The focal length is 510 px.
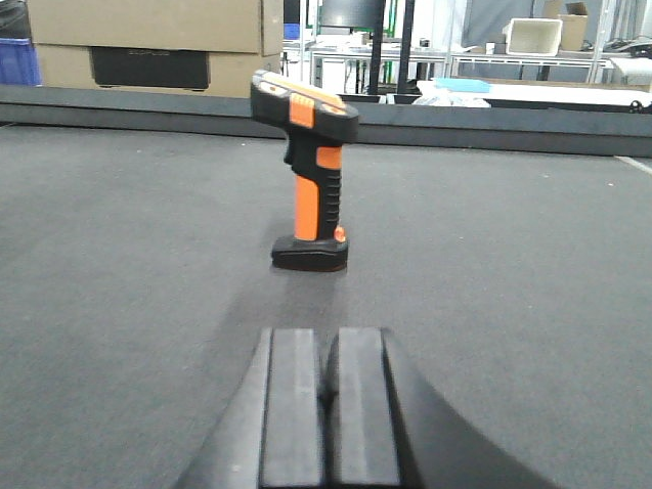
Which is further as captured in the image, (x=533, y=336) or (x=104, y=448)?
(x=533, y=336)

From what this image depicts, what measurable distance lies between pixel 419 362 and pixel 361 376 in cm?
28.3

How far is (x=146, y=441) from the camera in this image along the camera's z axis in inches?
11.66

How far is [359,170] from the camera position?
0.816m

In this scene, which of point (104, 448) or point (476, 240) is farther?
point (476, 240)

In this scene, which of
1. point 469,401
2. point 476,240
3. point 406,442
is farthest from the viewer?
point 476,240

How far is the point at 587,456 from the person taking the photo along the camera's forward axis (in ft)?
0.961

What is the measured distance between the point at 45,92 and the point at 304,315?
90.7cm

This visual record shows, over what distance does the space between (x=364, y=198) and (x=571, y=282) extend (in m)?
0.295

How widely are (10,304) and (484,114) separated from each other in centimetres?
82.7

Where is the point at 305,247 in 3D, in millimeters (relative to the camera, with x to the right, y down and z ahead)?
(-19, 2, 487)

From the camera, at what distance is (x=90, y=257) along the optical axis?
1.669 ft

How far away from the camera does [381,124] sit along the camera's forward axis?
98.1 cm

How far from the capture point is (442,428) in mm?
83

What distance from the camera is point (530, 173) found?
2.682ft

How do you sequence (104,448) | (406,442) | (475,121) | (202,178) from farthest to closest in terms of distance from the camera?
(475,121), (202,178), (104,448), (406,442)

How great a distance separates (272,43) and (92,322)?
79.8cm

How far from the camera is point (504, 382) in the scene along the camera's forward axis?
0.351 metres

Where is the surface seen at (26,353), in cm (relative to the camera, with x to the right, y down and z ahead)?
(-21.5, 7.8, 36.7)

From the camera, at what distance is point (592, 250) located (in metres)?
0.551

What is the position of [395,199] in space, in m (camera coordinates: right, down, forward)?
(0.097, -0.062, 0.694)

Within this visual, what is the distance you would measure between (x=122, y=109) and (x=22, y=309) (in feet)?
2.357

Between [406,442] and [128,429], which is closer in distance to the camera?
[406,442]
